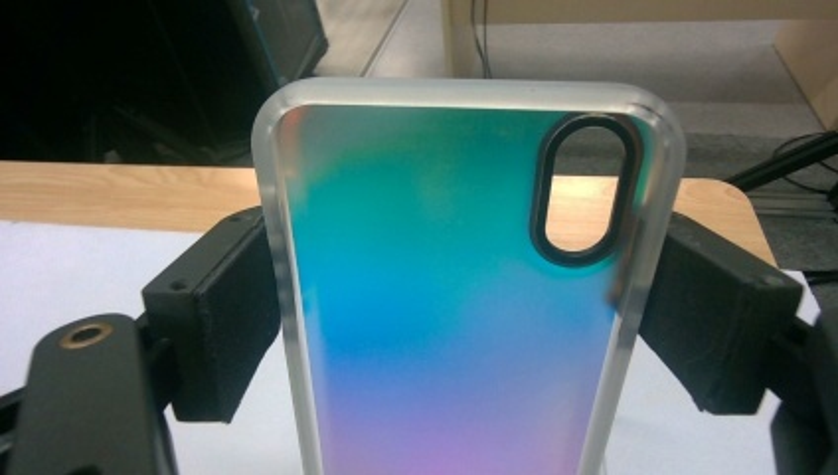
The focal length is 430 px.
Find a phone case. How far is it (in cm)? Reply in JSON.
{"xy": [457, 331], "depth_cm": 8.8}
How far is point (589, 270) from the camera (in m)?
0.082
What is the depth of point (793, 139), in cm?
135.0
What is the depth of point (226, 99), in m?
1.366
